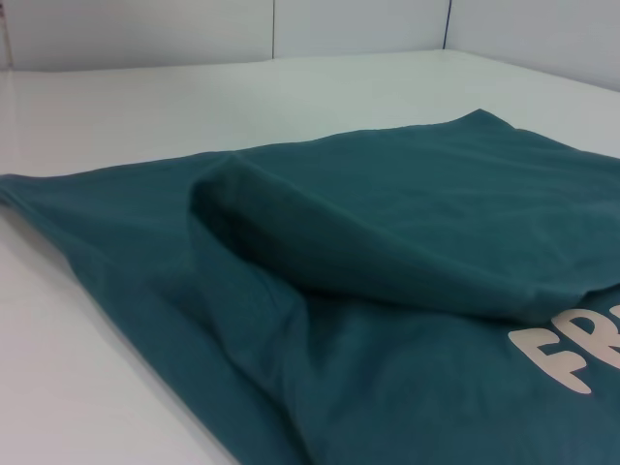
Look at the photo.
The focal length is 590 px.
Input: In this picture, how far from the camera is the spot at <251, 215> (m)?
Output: Depth: 0.304m.
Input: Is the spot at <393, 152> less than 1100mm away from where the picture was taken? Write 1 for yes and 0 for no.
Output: 1
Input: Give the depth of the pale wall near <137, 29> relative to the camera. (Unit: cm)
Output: About 84.0cm from the camera.
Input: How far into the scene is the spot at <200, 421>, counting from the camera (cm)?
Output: The camera is 24.7cm from the spot at <200, 421>.
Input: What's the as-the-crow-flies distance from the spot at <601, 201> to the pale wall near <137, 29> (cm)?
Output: About 65.0cm, straight-line.
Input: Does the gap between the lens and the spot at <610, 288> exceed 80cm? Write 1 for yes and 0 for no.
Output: 0
